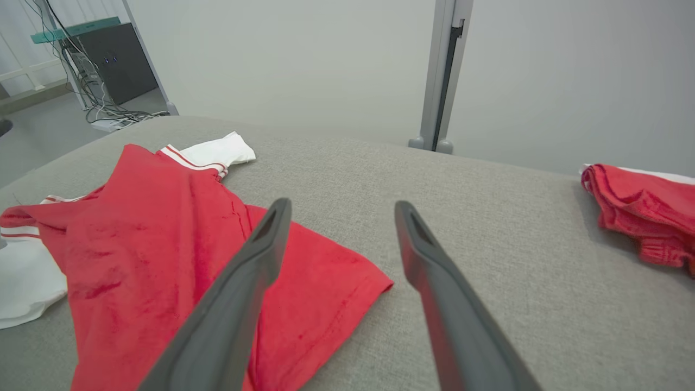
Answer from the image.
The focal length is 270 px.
Point x=621, y=302 lies at roughly 19.6 cm from the camera.
Taking depth into account, point x=344, y=76 and point x=547, y=326 are 64.6 cm apart.
The depth of point x=132, y=260 is 21.7 cm.
